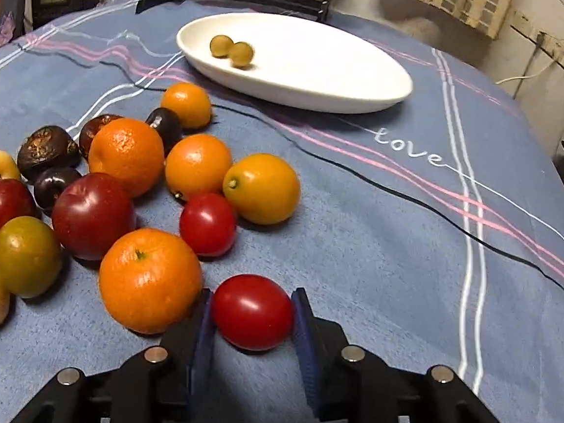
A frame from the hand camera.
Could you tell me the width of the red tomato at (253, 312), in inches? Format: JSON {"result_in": 1.2}
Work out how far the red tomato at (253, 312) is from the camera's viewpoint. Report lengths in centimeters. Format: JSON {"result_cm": 10.1}
